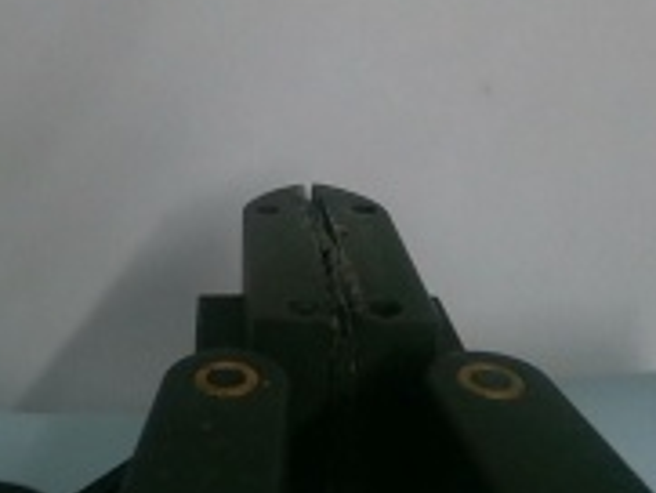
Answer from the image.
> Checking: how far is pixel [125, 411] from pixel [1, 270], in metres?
0.028 m.
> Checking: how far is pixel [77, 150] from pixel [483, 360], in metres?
0.073 m.
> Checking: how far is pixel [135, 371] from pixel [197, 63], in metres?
0.051 m.
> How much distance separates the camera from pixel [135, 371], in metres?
0.114 m.
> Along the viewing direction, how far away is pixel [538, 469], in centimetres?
6.4 cm.
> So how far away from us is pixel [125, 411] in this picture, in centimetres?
11.0 cm.
